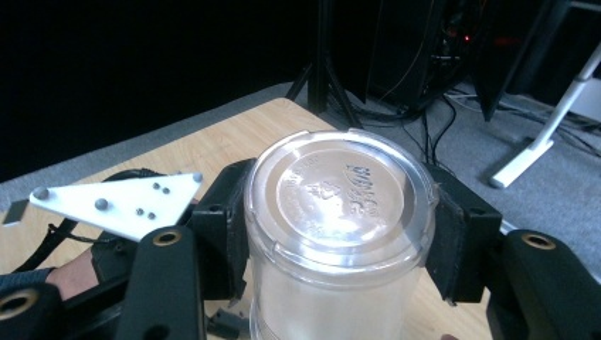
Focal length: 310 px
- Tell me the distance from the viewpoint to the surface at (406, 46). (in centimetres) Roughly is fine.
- 153cm
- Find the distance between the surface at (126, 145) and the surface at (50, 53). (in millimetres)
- 521mm
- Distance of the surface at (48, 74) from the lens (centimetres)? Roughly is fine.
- 115cm
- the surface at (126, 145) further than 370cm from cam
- No
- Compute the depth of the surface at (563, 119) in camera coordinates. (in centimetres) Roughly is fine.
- 168cm
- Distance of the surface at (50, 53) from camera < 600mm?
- No
